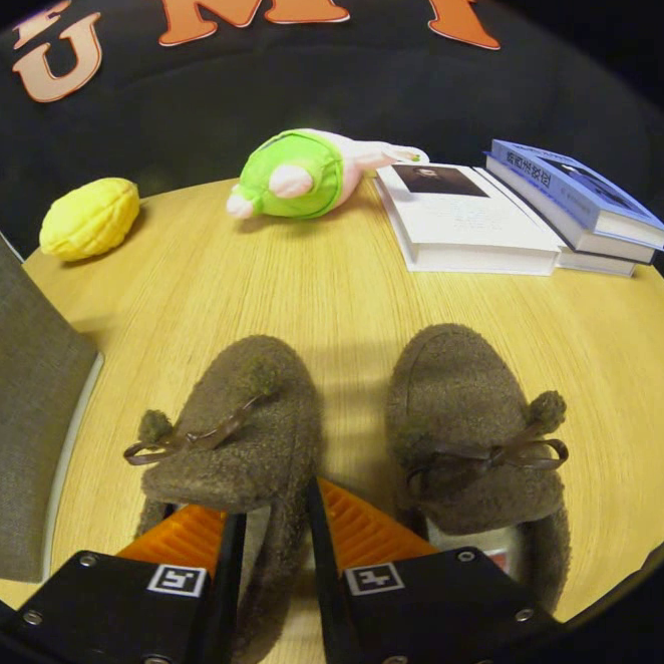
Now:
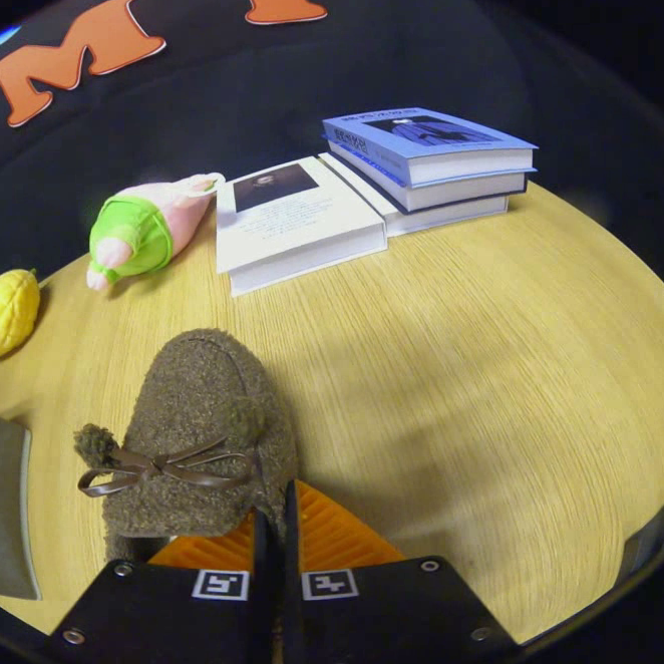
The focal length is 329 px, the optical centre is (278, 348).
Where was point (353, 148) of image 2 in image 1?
[528, 176]
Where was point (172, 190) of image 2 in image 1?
[360, 146]
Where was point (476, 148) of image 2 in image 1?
[639, 219]
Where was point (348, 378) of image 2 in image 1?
[530, 382]
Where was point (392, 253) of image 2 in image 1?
[554, 281]
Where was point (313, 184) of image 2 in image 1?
[482, 193]
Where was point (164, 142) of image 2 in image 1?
[323, 104]
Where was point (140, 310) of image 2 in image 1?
[287, 252]
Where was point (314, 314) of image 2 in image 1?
[497, 313]
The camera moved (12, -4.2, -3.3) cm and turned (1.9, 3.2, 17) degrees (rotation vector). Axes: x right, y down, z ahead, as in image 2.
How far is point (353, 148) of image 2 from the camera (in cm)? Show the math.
In image 1: (528, 176)
Lens distortion: too large to triangulate
Depth ≈ 31.0 cm
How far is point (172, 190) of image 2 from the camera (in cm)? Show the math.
In image 1: (360, 146)
Lens distortion: too large to triangulate
Depth ≈ 31.0 cm
